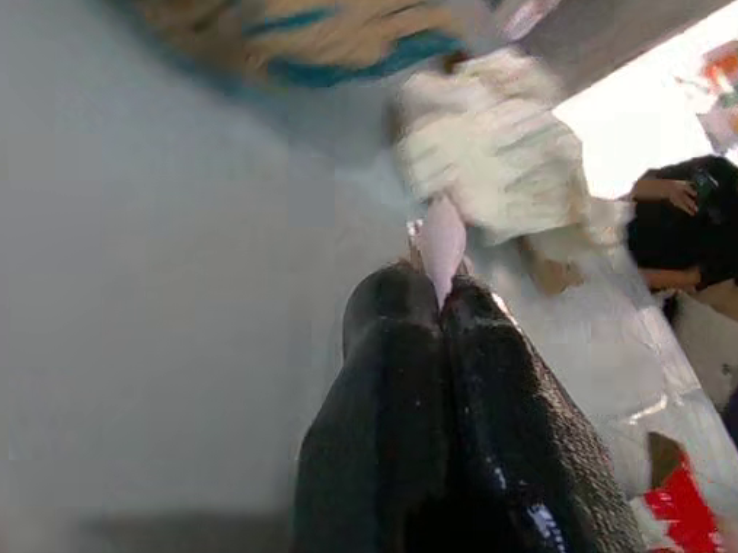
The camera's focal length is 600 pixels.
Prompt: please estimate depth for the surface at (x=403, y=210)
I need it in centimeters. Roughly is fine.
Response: 22

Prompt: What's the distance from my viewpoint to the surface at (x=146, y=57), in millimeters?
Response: 140

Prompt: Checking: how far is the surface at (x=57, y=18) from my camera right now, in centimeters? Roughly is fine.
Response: 12

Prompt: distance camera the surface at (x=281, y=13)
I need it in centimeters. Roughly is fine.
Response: 14

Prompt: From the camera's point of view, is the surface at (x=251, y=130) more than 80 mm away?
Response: yep

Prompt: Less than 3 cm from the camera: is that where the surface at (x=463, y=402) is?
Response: nope

